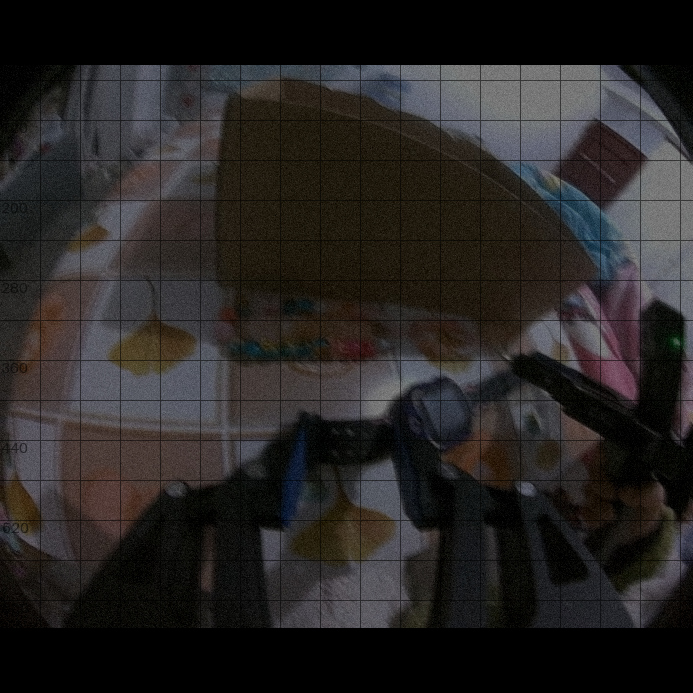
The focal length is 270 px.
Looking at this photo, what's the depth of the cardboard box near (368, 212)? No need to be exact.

109 mm

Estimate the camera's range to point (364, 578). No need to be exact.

99 mm

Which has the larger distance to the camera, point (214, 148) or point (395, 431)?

Point (214, 148)

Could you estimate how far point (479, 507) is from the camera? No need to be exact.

58 mm

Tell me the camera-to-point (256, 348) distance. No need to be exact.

132 mm

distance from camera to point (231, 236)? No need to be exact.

111 mm

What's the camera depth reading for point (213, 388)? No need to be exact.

119 mm

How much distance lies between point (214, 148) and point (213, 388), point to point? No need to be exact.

323 mm

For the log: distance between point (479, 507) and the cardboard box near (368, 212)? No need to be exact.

122 mm

